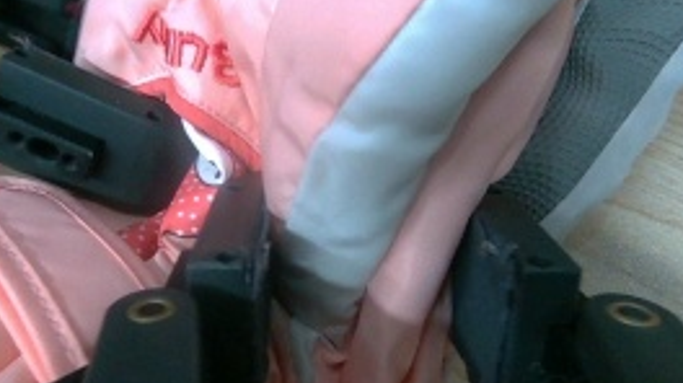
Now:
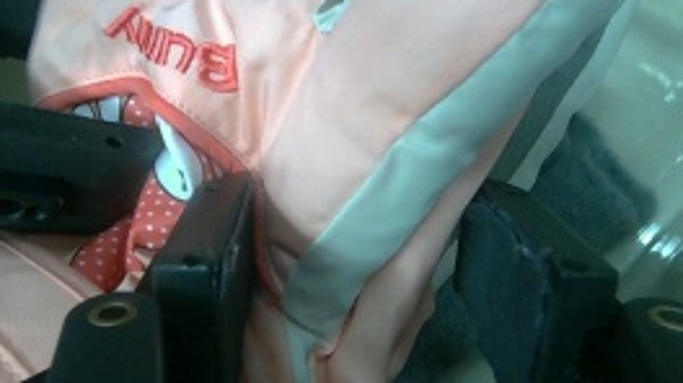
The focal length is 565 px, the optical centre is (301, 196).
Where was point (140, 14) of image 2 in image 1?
moved
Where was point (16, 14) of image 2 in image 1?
moved
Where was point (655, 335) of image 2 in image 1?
on the gripper
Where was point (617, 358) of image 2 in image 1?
on the gripper
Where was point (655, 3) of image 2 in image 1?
out of view
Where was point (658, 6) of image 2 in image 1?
out of view
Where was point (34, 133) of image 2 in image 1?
moved
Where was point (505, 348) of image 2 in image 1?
on the gripper
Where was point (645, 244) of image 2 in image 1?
out of view
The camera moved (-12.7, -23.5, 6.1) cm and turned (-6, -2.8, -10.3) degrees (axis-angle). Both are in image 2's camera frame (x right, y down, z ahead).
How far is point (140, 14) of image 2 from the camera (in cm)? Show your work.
Match in image 1: it moved, so can't triangulate
Estimated depth ≈ 10.4 cm
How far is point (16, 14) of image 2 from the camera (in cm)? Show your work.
Match in image 1: it moved, so can't triangulate
Estimated depth ≈ 12.5 cm
